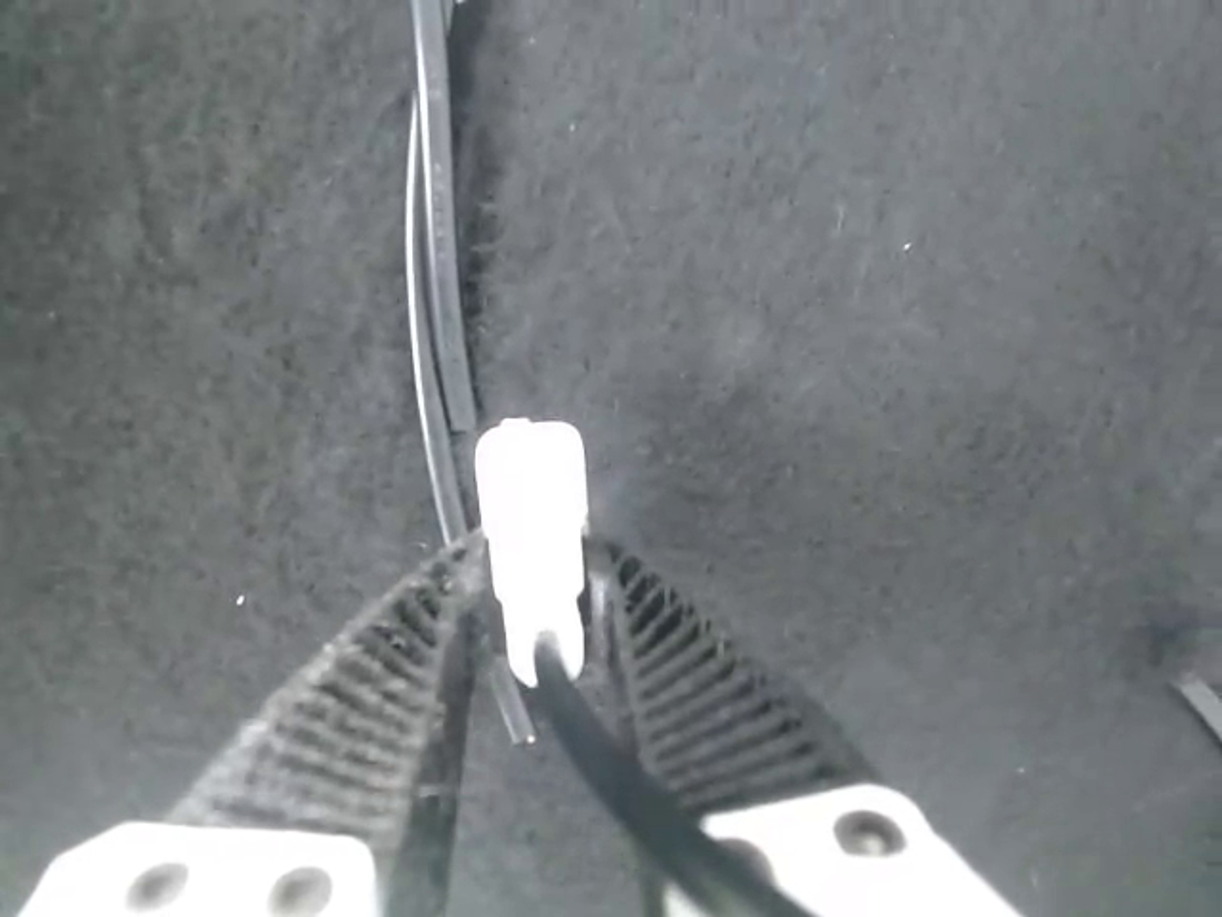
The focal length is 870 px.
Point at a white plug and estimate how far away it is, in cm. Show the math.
Position in the image: (527, 463)
Edge pixels: (490, 554), (582, 549)
Size in the image = sqrt((582 - 490)^2 + (554 - 549)^2) = 92 px
Physical size ≈ 1.3 cm
Depth = focal length * physical size / size in the image = 870 * 1.3 / 92 = 12.3 cm
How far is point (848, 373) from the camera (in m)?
0.153
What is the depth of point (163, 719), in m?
0.159
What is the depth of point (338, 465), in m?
0.152
